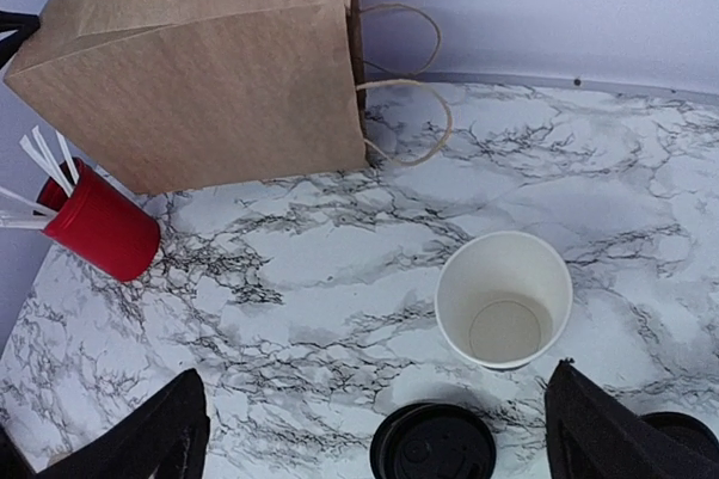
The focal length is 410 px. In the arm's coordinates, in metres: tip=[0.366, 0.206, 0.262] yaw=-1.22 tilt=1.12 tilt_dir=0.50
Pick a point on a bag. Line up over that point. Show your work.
Bag: at (195, 73)
Where the gripper would land: (460, 431)
Gap right in the image ≈ -0.165 m
Gap up in the image ≈ 0.252 m
Image right, in the arm's axes = (cos(yaw), sin(yaw)) = (cos(-1.22), sin(-1.22)) = (0.344, -0.939)
Image up, in the arm's axes = (-sin(yaw), cos(yaw)) = (0.939, 0.344)
Move = gap right × image right + gap up × image up = -0.165 × (0.344, -0.939) + 0.252 × (0.939, 0.344) = (0.180, 0.242) m
Goal = tip + move = (0.366, 0.206) + (0.180, 0.242) = (0.546, 0.448) m
Length of the move = √(0.180² + 0.242²) = 0.302 m
Lined up to begin with (within 0.02 m)? 0.302 ≥ 0.02, so no
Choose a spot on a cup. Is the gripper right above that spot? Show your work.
Cup: at (505, 287)
Where the gripper would land: (460, 431)
Gap right in the image ≈ 0.048 m
Gap up in the image ≈ 0.113 m
Image right, in the arm's axes = (cos(yaw), sin(yaw)) = (cos(-1.22), sin(-1.22)) = (0.344, -0.939)
Image up, in the arm's axes = (-sin(yaw), cos(yaw)) = (0.939, 0.344)
Move = gap right × image right + gap up × image up = 0.048 × (0.344, -0.939) + 0.113 × (0.939, 0.344) = (0.123, -0.006) m
Goal = tip + move = (0.366, 0.206) + (0.123, -0.006) = (0.489, 0.200) m
Length of the move = √(0.123² + (-0.006)²) = 0.123 m
Lined up (within 0.02 m)? 0.123 ≥ 0.02, so no
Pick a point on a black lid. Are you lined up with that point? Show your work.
Black lid: at (428, 440)
Where the gripper would land: (460, 431)
Gap right in the image ≈ -0.023 m
Gap up in the image ≈ -0.004 m
Image right, in the arm's axes = (cos(yaw), sin(yaw)) = (cos(-1.22), sin(-1.22)) = (0.344, -0.939)
Image up, in the arm's axes = (-sin(yaw), cos(yaw)) = (0.939, 0.344)
Move = gap right × image right + gap up × image up = -0.023 × (0.344, -0.939) + (-0.004) × (0.939, 0.344) = (-0.012, 0.020) m
Goal = tip + move = (0.366, 0.206) + (-0.012, 0.020) = (0.354, 0.226) m
Length of the move = √((-0.012)² + 0.020²) = 0.023 m
Lined up (within 0.02 m)? 0.023 ≥ 0.02, so no
